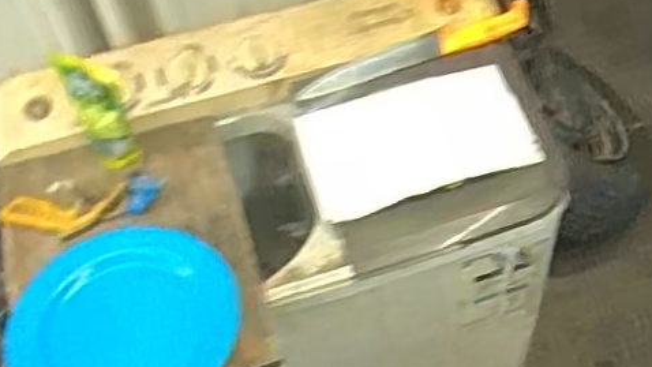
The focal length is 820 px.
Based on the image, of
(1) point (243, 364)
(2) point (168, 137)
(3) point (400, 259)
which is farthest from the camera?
(2) point (168, 137)

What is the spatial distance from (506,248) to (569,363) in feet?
2.31

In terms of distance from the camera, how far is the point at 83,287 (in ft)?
3.07

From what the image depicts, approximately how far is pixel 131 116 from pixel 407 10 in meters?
0.39

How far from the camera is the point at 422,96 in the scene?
3.495 feet

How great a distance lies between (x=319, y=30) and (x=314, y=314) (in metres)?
0.38

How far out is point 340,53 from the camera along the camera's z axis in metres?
1.11

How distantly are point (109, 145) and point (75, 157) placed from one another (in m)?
0.05

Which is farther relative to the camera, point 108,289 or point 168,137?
point 168,137

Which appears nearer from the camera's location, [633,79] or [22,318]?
[22,318]

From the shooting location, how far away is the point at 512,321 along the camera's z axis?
120.2 cm

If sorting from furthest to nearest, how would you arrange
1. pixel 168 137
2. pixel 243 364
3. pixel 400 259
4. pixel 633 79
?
pixel 633 79 → pixel 168 137 → pixel 400 259 → pixel 243 364

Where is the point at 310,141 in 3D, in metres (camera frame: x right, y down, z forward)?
(-0.020, -0.055, 1.095)

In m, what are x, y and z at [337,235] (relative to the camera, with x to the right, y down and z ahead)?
(0.014, 0.062, 0.990)

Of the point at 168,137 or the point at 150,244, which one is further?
the point at 168,137

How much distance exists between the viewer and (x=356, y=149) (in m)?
1.09

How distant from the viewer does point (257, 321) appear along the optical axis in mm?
921

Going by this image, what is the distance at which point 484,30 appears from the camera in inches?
43.28

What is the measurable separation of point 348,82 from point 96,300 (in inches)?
16.44

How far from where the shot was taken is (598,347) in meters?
1.62

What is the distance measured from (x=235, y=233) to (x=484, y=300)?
14.22 inches

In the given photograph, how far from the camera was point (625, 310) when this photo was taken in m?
1.66

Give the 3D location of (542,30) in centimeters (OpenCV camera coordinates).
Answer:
(38.0, -26.9, 143.9)
